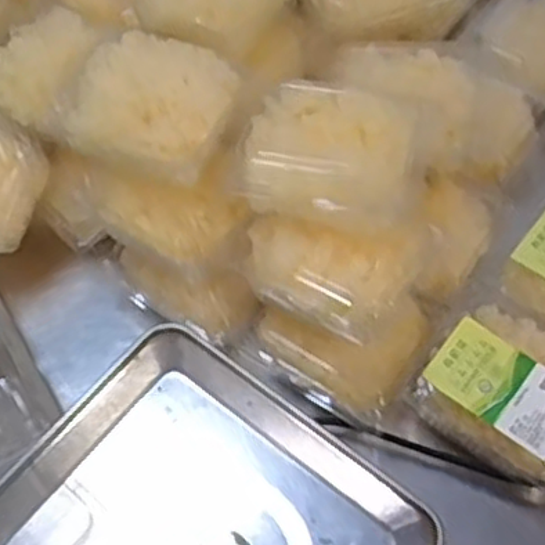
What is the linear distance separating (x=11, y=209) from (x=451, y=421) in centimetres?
37.7

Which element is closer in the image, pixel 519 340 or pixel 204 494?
pixel 204 494

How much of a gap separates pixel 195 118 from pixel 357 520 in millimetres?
293

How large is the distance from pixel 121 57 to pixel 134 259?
0.154 meters

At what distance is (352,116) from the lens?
0.592 metres

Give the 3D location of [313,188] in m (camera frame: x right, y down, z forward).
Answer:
(0.027, -0.056, 0.566)

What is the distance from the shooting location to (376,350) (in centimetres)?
61.7

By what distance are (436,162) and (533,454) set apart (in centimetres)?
23.6

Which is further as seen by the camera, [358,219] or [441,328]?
[441,328]

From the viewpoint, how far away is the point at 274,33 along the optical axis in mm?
692

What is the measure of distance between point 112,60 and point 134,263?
0.156 meters

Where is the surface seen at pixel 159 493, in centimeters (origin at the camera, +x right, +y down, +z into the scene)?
(-7.2, 14.1, 52.7)

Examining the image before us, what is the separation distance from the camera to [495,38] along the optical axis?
2.465ft

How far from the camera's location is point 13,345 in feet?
2.044

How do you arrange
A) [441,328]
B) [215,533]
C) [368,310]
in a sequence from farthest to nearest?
[441,328] > [368,310] > [215,533]

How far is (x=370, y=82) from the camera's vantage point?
0.668 m

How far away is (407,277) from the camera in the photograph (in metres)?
0.593

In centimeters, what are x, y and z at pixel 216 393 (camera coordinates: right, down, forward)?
(-3.7, 8.0, 54.4)

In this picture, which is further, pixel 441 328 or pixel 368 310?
pixel 441 328

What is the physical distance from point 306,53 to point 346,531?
40.7 cm

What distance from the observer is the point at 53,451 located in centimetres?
53.2

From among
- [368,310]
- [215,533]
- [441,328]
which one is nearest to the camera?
[215,533]

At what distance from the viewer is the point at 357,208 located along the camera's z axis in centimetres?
57.2
